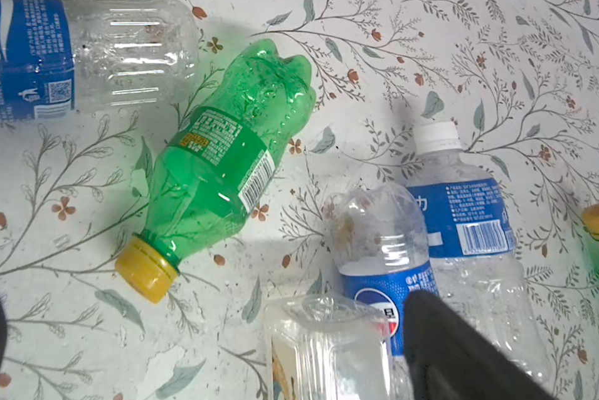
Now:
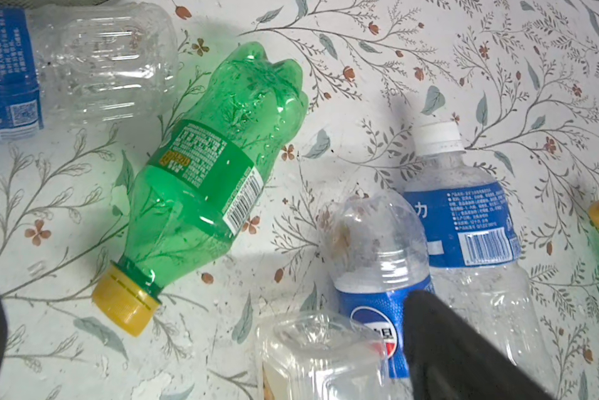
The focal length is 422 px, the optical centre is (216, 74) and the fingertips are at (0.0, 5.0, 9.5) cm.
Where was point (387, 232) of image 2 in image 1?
[388, 218]
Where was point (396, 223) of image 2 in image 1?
[397, 210]
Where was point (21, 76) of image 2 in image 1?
[59, 57]
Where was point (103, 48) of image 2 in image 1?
[130, 36]
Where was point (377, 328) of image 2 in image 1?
[380, 308]
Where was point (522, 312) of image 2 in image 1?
[517, 301]
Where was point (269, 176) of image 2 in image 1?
[279, 165]
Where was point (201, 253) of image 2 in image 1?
[214, 235]
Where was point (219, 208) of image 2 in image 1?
[235, 185]
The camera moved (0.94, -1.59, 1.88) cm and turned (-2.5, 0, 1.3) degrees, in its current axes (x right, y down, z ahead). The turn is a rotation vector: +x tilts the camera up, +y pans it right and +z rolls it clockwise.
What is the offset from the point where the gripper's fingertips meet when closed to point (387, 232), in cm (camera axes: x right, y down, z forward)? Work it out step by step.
In image 1: (388, 218)
Lens distortion: small
Without the rotation = (388, 218) rotated by (2.5, 0, -1.3) degrees = (389, 194)
Parallax in y = 194 - 232 = -38 px
Pixels from centre = 194 - 74 = 120 px
Depth = (focal length * move down - pixels from centre * move ahead) / parallax = (422 * (-1.59) - 120 * 1.88) / (-38) = (-670.98 - 225.6) / (-38) = -896.58 / (-38) = 23.6 cm
Right of the camera ≈ 9.6 cm
Down from the camera ≈ 8.3 cm
From the fingertips = (right, down, depth) - fingertips = (9.6, 8.3, 23.6) - (0.0, 5.0, 9.5) = (9.6, 3.3, 14.1) cm
Between the fingers? no
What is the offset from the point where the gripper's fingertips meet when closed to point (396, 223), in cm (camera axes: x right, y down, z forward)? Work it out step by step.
In image 1: (397, 210)
Lens distortion: small
Without the rotation = (397, 210) rotated by (2.5, 0, -1.3) degrees = (397, 186)
Parallax in y = 186 - 223 = -37 px
Pixels from centre = 186 - 74 = 112 px
Depth = (focal length * move down - pixels from centre * move ahead) / parallax = (422 * (-1.59) - 112 * 1.88) / (-37) = (-670.98 - 210.56) / (-37) = -881.54 / (-37) = 23.8 cm
Right of the camera ≈ 10.2 cm
Down from the camera ≈ 7.9 cm
From the fingertips = (right, down, depth) - fingertips = (10.2, 7.9, 23.8) - (0.0, 5.0, 9.5) = (10.2, 2.9, 14.3) cm
Between the fingers? no
